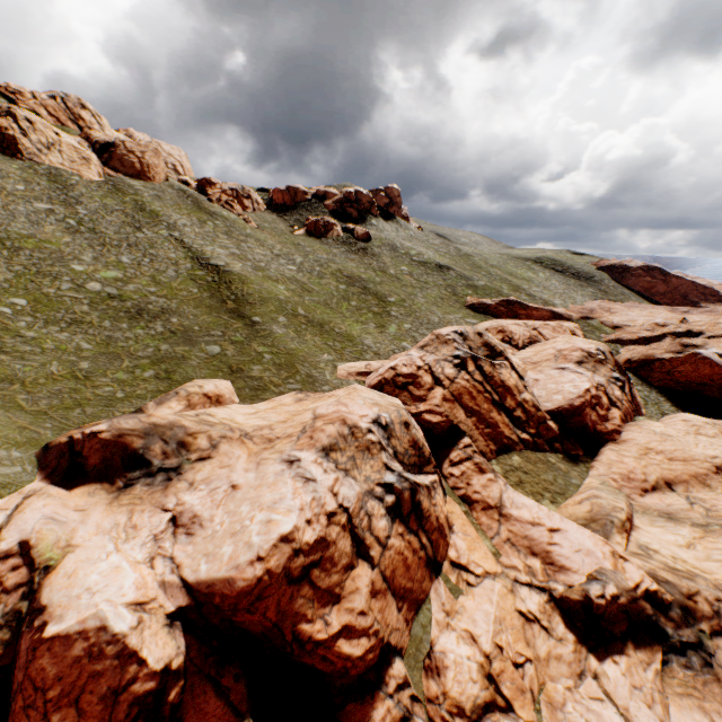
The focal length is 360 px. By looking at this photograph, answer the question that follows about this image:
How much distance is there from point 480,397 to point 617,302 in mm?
56222

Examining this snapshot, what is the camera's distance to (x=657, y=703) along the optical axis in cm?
1600

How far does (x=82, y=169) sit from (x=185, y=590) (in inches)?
2366

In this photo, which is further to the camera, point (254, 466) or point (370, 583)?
point (254, 466)

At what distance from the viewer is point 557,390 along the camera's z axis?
1342 inches

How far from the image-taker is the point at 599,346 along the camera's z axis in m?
39.2

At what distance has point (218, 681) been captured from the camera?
40.8 feet

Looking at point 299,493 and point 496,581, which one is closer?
point 299,493

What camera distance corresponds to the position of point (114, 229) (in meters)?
42.0

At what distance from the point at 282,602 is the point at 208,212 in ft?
184

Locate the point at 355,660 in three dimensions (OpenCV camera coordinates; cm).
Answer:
(-20, 1162, 1401)

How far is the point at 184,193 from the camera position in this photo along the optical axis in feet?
189

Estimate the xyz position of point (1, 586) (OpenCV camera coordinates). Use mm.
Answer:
(-13149, 8236, 13211)

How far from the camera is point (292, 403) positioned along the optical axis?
2627 centimetres

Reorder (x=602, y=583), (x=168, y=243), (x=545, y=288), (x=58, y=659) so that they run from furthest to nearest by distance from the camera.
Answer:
1. (x=545, y=288)
2. (x=168, y=243)
3. (x=602, y=583)
4. (x=58, y=659)

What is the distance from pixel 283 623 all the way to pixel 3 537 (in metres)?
11.4

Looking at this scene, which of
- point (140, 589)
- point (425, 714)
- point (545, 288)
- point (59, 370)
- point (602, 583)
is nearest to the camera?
point (140, 589)

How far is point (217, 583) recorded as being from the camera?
517 inches

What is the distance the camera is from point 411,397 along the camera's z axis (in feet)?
94.6

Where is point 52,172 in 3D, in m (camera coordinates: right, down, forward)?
(-40.01, -24.50, 46.81)

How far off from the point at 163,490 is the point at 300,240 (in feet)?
171

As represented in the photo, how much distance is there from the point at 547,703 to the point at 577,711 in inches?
44.2
